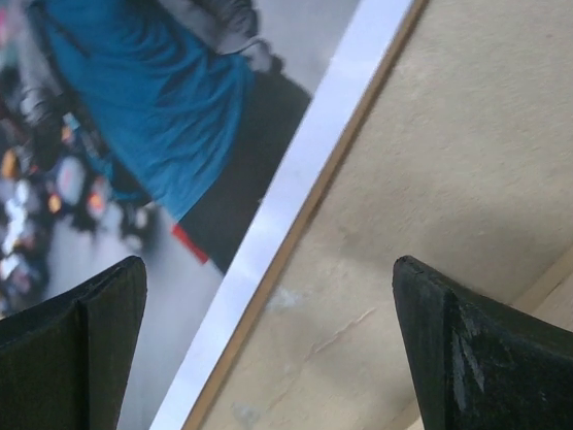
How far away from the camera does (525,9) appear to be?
135 mm

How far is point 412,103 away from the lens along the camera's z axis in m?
0.154

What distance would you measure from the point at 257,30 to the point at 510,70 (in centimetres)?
9.0

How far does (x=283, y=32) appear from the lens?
0.166 meters

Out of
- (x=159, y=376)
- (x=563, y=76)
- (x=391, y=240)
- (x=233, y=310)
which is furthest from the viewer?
(x=159, y=376)

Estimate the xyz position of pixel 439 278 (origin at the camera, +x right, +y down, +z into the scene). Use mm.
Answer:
(41, 17, 120)

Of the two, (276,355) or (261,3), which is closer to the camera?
(261,3)

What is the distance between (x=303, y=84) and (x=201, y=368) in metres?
0.143

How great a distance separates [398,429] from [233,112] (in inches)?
5.76

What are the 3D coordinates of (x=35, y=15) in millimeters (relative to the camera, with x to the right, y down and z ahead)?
(-129, -102, 224)

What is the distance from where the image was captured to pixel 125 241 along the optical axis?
0.739 ft

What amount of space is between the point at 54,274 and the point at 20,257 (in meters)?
0.033

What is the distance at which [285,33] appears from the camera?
16.6cm

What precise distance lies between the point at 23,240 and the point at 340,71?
219 millimetres

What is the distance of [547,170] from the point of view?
0.460ft

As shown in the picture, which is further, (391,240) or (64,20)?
(64,20)

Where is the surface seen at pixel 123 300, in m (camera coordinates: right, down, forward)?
(-0.046, 0.024, 0.124)

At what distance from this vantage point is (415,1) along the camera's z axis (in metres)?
0.146

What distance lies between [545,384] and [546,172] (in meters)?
0.093

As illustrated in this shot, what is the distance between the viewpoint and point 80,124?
0.224m

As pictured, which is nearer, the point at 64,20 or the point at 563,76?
the point at 563,76

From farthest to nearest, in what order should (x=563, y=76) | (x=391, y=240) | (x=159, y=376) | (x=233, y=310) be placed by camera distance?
(x=159, y=376), (x=233, y=310), (x=391, y=240), (x=563, y=76)

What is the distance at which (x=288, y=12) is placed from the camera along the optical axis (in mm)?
164
